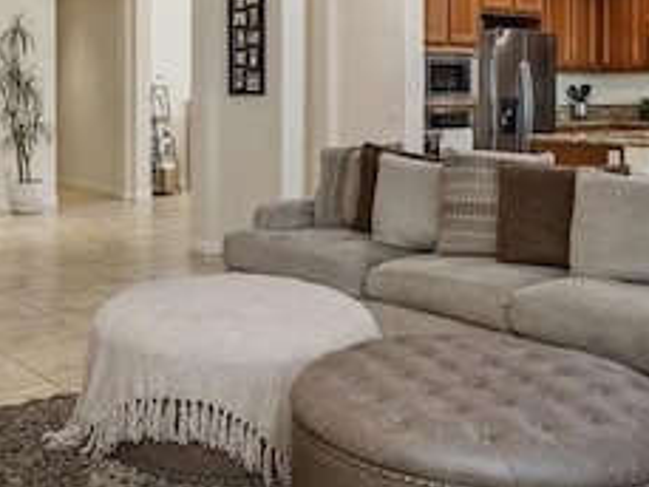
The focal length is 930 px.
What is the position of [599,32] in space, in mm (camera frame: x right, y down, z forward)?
(2568, -2041, 9169)

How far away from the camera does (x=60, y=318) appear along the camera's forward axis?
462 centimetres

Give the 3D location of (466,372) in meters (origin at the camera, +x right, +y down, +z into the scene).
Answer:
(0.33, 0.30, 2.37)

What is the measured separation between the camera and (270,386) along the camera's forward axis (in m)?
2.61

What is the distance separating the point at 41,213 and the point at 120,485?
21.1 feet

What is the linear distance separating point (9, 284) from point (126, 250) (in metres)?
1.43

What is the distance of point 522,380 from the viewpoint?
91.7 inches

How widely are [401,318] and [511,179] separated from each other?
735mm

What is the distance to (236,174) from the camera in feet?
21.4

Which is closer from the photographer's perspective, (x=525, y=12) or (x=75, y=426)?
(x=75, y=426)

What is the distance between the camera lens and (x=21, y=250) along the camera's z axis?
6569 millimetres

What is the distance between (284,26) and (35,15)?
3.90 metres

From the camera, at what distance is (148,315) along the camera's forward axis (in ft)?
9.23

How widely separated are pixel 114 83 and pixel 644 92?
539 centimetres

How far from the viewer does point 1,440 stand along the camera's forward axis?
9.70 ft

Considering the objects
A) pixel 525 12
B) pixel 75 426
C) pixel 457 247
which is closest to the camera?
pixel 75 426

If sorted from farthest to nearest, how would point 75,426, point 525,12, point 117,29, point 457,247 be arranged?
point 117,29, point 525,12, point 457,247, point 75,426

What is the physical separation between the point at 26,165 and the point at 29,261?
299 cm

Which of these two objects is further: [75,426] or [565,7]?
[565,7]

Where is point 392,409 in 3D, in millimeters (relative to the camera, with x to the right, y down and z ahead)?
(138, 359, 2150)

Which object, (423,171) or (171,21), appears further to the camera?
(171,21)

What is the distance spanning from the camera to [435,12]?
23.6 feet

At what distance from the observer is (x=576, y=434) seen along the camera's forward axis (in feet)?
6.73
